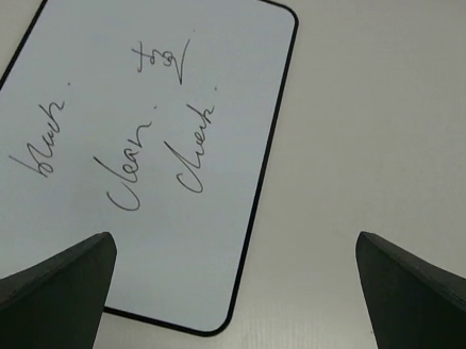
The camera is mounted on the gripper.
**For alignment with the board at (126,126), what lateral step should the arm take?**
120 mm left

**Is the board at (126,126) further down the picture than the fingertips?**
No

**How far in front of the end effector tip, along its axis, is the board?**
Roughly 260 mm

